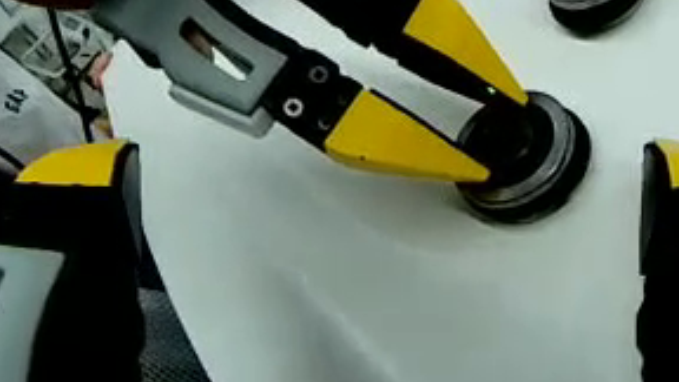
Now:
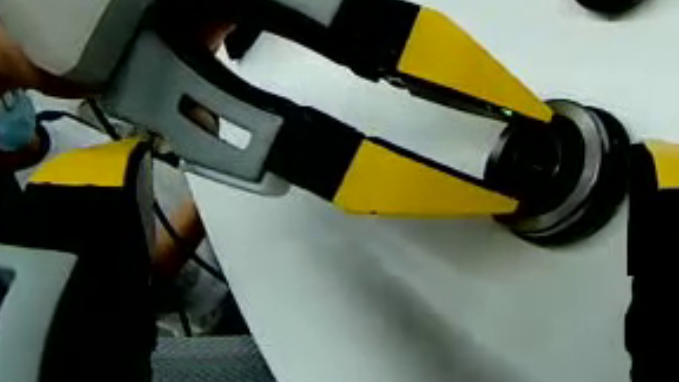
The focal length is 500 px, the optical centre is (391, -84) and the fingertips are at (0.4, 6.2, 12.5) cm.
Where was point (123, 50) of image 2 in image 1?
out of view
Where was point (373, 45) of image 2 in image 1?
[381, 9]
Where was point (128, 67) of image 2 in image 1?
out of view
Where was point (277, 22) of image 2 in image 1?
out of view
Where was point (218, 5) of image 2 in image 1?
out of view
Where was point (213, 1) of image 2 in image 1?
out of view
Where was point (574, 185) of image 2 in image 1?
[537, 168]
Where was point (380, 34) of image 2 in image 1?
out of view
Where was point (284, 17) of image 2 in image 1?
out of view
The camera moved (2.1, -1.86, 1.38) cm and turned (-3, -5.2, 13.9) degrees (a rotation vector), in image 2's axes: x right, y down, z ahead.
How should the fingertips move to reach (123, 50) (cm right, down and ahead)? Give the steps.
In image 1: out of view, so can't triangulate
Estimated depth ~ 14.2 cm
Right of the camera ~ -8.7 cm
Down from the camera ~ 4.4 cm
From the fingertips = (right, down, depth) - fingertips = (-8.7, 4.4, 14.2) - (0.4, 6.2, 12.5) = (-9.1, -1.8, 1.7) cm
Would closing now pinch that exact spot? no
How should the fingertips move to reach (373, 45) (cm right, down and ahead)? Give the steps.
In image 1: (381, 9)
Lens distortion: small
With the camera's turn undone = (381, 9) rotated by (3, 5.2, -13.9) degrees = (445, -23)
Disparity in x = 445 - 373 = 72 px
Pixels from centre = 445 - 391 = 54 px
Depth = (focal length * move right - pixels from centre * move ahead) / disparity = (500 * 2.1 - 54 * 1.38) / 72 = (1050 - 74.52) / 72 = 975.48 / 72 = 13.5 cm
Right of the camera = (x - centre x) * depth / focal length = (373 - 391) * 13.5 / 500 = -0.5 cm
Down from the camera = (y - centre y) * depth / focal length = (45 - (-84)) * 13.5 / 500 = 3.5 cm
From the fingertips = (right, down, depth) - fingertips = (-0.5, 3.5, 13.5) - (0.4, 6.2, 12.5) = (-0.9, -2.7, 1.0) cm
Would closing now pinch that exact spot? no
